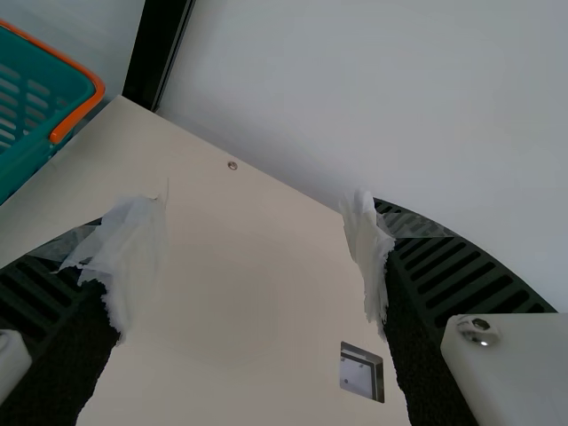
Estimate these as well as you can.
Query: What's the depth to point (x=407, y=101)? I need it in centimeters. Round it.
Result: 46 cm
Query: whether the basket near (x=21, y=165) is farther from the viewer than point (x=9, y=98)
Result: No
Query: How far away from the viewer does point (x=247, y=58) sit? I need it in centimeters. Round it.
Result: 45 cm
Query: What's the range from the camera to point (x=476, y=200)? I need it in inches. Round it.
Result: 21 in
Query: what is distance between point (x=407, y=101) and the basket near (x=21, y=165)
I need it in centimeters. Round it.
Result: 43 cm
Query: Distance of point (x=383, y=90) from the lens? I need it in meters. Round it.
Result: 0.45 m
